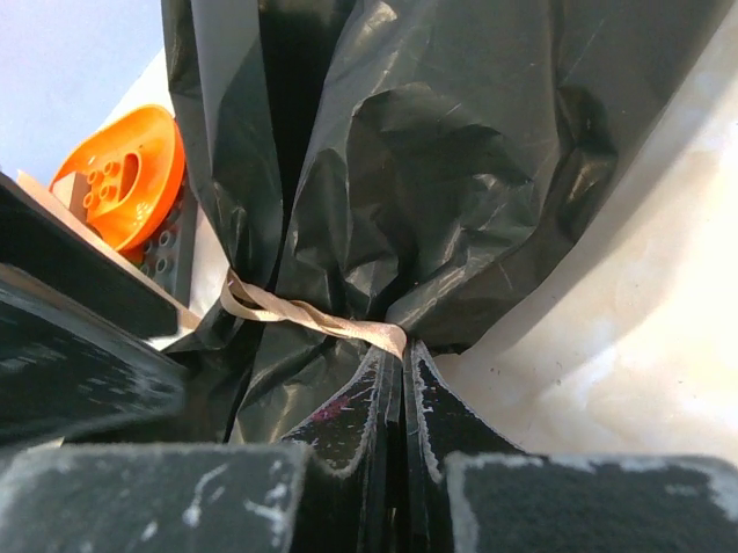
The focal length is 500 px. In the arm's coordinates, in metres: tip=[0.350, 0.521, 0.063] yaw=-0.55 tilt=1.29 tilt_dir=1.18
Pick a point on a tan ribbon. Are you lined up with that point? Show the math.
Tan ribbon: pixel (276, 310)
Where the gripper would land if lowered straight down: (457, 374)
Gap right in the image ≈ -0.035 m
Gap up in the image ≈ 0.013 m
Image right, in the arm's axes = (cos(yaw), sin(yaw)) = (cos(-0.55), sin(-0.55)) = (0.853, -0.523)
Image up, in the arm's axes = (-sin(yaw), cos(yaw)) = (0.523, 0.853)
Move = gap right × image right + gap up × image up = -0.035 × (0.853, -0.523) + 0.013 × (0.523, 0.853) = (-0.023, 0.029) m
Goal = tip + move = (0.350, 0.521) + (-0.023, 0.029) = (0.327, 0.550) m
Length of the move = √((-0.023)² + 0.029²) = 0.037 m
Lined up (within 0.02 m)? 0.037 ≥ 0.02, so no
